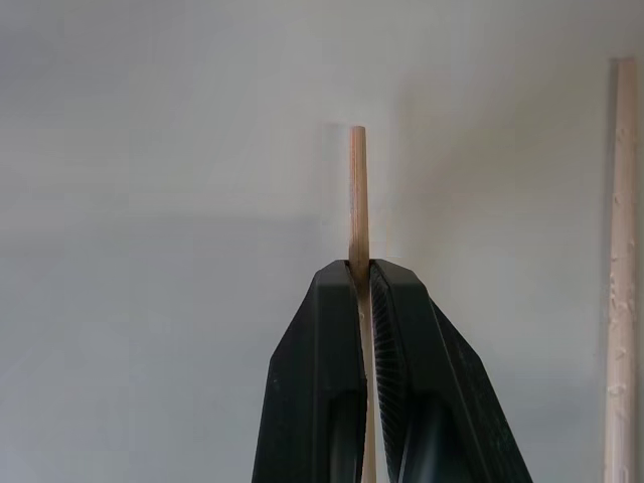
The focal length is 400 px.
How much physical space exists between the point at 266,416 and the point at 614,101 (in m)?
0.133

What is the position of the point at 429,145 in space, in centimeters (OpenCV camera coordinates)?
(3.0, -2.7, 11.0)

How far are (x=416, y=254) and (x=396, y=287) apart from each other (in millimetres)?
34

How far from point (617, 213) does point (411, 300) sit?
0.088 metres

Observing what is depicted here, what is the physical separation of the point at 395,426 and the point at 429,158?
0.072m

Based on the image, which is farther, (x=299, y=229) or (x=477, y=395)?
(x=299, y=229)

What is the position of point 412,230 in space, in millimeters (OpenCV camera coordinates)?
(25, -4, 108)

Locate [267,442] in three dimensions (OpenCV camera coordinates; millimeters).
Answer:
(-7, 28, 56)

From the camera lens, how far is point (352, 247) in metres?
0.105

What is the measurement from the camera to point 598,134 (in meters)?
0.116

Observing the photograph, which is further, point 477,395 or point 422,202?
point 422,202

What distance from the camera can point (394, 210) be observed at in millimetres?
108

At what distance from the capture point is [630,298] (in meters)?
0.118

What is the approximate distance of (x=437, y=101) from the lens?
11.1 cm

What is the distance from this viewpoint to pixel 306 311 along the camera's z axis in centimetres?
7.2

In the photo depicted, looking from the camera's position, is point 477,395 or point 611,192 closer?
point 477,395

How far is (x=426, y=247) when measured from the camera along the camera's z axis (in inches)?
4.25

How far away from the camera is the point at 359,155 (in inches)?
4.36

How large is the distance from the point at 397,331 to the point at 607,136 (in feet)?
0.334

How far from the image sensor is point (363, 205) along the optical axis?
10.8 cm
